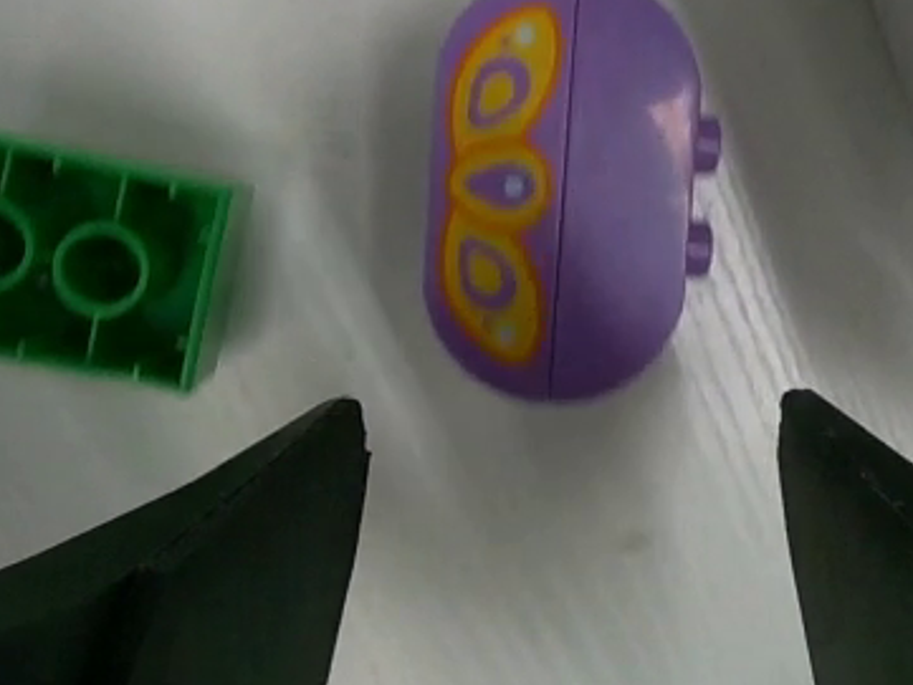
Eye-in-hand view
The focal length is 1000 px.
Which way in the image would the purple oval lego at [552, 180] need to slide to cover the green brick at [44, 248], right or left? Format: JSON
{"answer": "left"}
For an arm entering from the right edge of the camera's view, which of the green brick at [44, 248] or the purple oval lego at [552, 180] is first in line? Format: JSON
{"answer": "the purple oval lego"}
